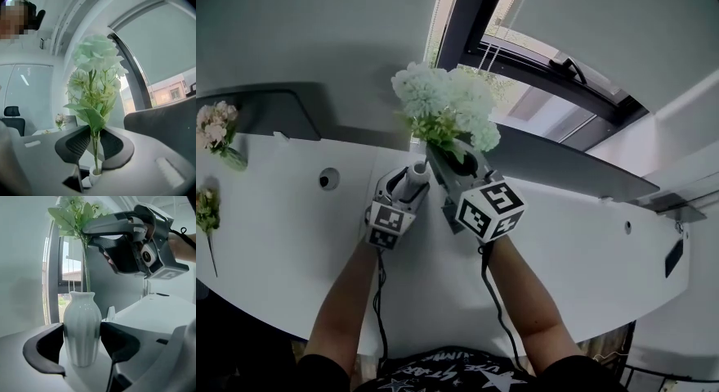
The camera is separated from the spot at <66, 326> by 3.6 in.
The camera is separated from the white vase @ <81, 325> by 3.6 in.
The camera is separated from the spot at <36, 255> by 7.9 in.
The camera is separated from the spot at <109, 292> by 10.1 in.
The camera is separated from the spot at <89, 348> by 3.9 in.
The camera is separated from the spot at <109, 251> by 4.8 in.
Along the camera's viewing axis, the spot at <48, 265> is 12.5 in out.
